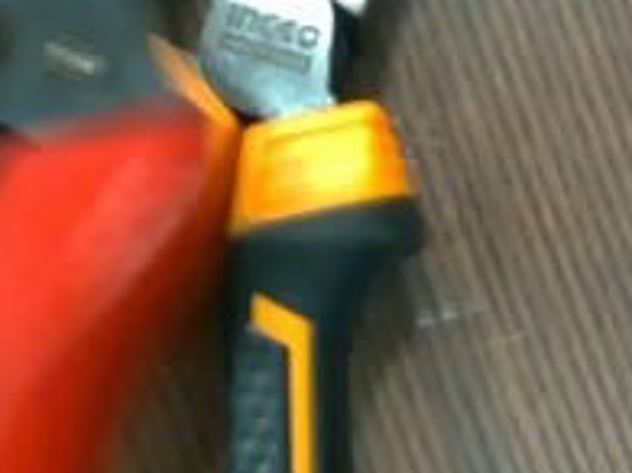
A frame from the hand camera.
range to point column 338, row 118: 11.3cm
point column 503, row 43 distance from viewpoint: 12.9cm
point column 105, row 426 depth (from camera): 11.1cm
